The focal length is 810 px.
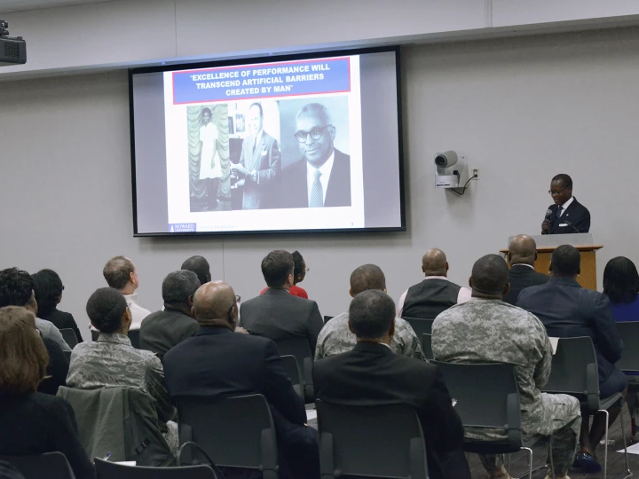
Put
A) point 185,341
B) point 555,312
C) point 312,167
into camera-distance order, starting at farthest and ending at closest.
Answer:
point 312,167
point 555,312
point 185,341

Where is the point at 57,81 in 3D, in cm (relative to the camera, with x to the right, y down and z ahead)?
(-304, -184, 940)

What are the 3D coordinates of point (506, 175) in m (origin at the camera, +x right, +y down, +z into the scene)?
(1.74, -0.60, 7.55)

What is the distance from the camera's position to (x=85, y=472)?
8.09 ft

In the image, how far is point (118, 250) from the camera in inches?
361

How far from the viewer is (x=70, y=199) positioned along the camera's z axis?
9.38 metres

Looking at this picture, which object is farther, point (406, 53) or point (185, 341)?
point (406, 53)

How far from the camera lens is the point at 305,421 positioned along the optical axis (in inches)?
130

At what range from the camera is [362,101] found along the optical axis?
7879mm

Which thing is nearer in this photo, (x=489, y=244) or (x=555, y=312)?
(x=555, y=312)

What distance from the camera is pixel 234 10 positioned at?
8.08 meters

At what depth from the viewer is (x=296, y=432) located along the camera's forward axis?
324 cm

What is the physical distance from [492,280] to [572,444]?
92 centimetres

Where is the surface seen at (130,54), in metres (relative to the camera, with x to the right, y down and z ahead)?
(-1.97, -1.93, 8.47)

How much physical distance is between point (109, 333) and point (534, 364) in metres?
1.75

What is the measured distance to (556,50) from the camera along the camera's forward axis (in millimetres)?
7324

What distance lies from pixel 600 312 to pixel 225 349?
77.6 inches

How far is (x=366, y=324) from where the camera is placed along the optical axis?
285 cm

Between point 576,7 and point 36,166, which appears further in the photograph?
point 36,166

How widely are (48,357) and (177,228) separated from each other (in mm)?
6211

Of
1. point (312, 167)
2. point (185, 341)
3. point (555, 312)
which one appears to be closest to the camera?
point (185, 341)

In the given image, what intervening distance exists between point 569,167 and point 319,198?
7.90 feet

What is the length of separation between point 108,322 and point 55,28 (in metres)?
6.50
